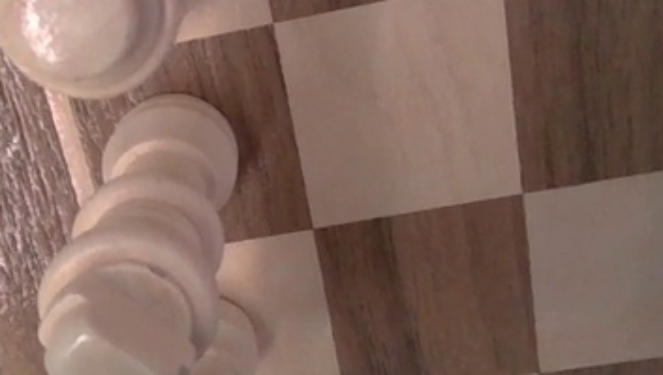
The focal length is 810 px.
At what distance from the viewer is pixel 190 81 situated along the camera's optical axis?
4.32 inches

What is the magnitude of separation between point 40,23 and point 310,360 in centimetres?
8.2

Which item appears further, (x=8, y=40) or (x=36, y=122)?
(x=36, y=122)

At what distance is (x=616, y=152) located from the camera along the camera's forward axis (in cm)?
11.8

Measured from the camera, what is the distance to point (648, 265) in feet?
0.410

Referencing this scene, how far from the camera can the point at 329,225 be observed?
0.119 m

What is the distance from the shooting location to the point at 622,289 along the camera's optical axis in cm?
12.6

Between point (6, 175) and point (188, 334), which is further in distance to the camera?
point (6, 175)

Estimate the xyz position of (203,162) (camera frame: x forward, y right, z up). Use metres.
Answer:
(0.099, -0.016, 0.003)

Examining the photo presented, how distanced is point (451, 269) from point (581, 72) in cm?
3.3

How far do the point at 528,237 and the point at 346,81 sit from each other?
0.116 feet

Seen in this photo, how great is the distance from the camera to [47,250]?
11.8cm

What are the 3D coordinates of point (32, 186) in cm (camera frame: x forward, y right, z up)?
(11.4, -4.4, 0.0)

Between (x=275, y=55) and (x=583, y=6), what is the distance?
0.040m

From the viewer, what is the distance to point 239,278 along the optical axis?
0.400 ft

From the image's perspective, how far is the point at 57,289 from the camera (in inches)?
2.66

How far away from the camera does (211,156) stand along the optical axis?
0.333ft

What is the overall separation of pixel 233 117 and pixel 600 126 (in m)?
0.050

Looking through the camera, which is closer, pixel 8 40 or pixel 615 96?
pixel 8 40

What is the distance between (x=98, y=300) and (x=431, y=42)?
0.204 feet

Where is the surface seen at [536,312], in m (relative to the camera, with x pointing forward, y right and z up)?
(0.127, 0.030, -0.019)
